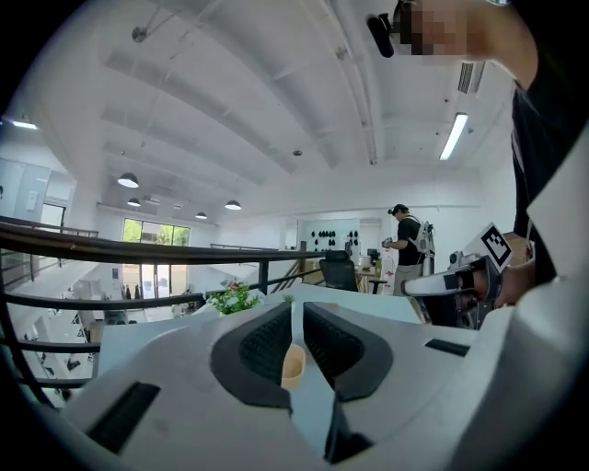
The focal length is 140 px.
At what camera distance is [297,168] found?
174.71 inches

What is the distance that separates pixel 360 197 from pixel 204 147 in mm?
4482

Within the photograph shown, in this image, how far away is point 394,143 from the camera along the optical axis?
8.135 feet

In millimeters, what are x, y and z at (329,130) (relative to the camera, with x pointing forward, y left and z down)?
(2629, -701, -2328)

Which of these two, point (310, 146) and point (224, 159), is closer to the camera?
point (310, 146)

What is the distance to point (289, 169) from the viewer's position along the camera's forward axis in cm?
432.7

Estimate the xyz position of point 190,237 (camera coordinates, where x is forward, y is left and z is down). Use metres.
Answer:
(5.422, 4.832, 0.146)

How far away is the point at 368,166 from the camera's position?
3.374 m

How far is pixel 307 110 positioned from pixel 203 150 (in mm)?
3028

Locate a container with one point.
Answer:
(292, 364)

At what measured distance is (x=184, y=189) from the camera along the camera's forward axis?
4531mm

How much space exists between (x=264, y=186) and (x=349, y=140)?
11.236ft

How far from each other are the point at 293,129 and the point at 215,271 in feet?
18.595

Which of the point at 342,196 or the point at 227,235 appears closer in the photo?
the point at 342,196

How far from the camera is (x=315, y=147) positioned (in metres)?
3.037

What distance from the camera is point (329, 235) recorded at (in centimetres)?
558.2

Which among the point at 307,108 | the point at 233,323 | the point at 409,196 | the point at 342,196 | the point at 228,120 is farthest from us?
the point at 342,196

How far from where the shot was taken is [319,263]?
1.740 meters
